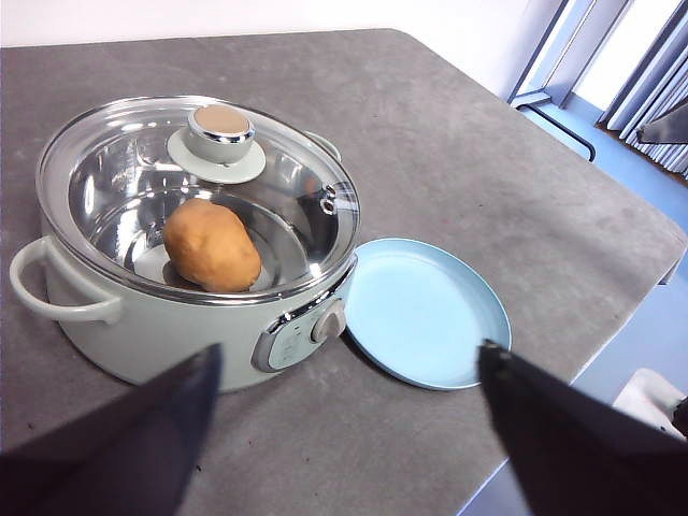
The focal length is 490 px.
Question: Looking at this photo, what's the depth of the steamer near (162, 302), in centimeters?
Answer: About 30.9 cm.

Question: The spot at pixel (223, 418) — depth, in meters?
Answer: I'd estimate 0.401 m.

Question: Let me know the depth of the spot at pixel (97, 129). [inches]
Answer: 15.7 in from the camera.

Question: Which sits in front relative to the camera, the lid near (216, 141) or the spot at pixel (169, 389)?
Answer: Going with the spot at pixel (169, 389).

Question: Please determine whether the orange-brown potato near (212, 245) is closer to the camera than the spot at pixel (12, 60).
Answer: yes

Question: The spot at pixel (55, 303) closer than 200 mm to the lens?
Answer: no

